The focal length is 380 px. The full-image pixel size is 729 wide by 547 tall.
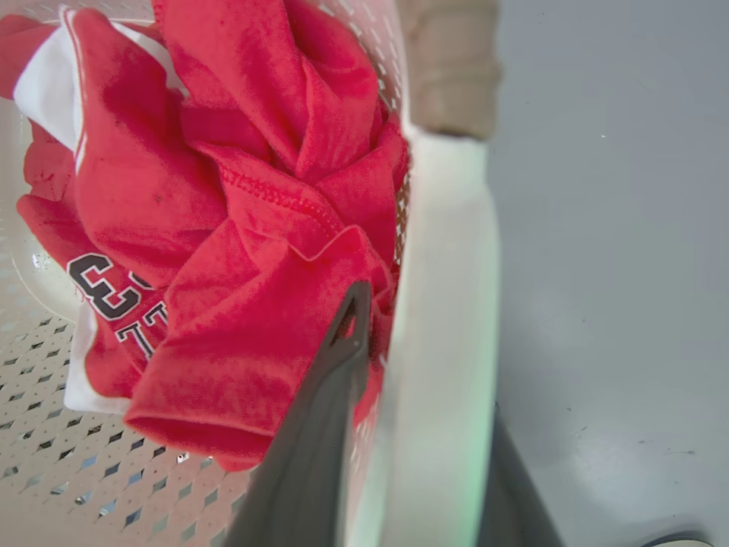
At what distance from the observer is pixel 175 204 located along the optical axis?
16.6cm

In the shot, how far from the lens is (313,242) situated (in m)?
0.153

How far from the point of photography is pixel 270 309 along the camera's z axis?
0.153 metres

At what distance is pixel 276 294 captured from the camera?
0.154m

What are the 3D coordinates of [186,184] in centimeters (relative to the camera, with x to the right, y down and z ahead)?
(-7.6, -3.8, 16.3)

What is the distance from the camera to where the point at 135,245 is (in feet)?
0.570

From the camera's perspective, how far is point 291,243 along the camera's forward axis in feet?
0.499

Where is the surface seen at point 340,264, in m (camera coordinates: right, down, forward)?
(-0.010, -0.004, 0.154)

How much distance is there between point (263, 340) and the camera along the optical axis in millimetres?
148

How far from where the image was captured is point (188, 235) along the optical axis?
17.8 centimetres

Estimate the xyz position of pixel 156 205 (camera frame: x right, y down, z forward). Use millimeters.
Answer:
(-90, -29, 164)

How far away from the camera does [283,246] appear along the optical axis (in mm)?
153
